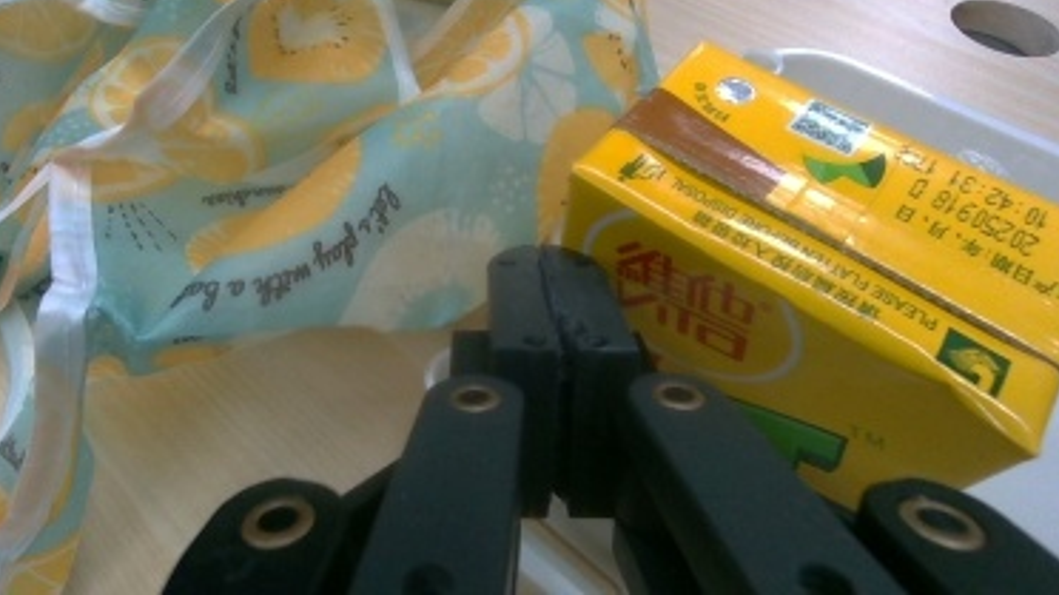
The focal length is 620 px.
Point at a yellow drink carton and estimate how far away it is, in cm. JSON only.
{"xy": [846, 277], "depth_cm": 9.1}
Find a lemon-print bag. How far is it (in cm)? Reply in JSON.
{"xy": [286, 98], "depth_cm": 14.1}
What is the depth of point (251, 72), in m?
0.137
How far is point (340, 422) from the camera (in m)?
0.182
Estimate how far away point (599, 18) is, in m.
0.180
